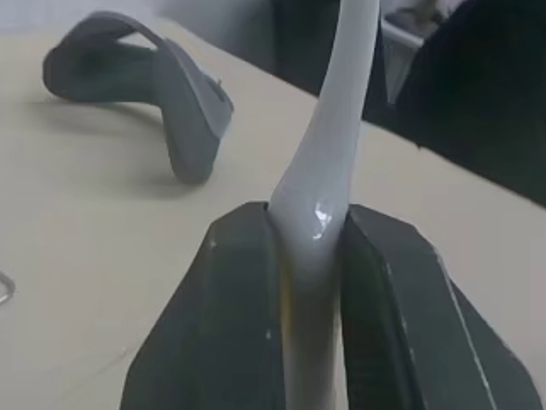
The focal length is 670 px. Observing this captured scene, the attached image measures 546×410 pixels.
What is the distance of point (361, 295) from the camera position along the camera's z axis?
0.078m

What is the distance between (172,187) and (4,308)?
176 mm

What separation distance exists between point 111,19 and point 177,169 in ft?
0.522

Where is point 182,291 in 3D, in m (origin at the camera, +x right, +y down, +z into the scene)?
(-0.010, 0.010, 0.075)

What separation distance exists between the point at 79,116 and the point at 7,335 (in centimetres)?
25.7

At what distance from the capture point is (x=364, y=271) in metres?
0.080

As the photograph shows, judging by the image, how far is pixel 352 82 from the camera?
0.100 metres

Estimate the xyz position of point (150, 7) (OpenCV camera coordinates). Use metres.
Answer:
(-0.155, -0.251, 0.839)

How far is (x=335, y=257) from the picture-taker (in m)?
0.092

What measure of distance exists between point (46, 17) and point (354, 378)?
2.343 ft

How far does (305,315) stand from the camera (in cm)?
9.2

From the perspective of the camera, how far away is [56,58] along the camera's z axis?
57.2 cm

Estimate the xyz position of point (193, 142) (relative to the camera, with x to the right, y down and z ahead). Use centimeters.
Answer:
(-6.3, -5.0, 52.4)

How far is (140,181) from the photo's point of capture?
1.634ft

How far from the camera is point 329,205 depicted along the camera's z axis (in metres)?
0.094

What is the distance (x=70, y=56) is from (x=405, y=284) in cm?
55.6

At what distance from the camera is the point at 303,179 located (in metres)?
0.096
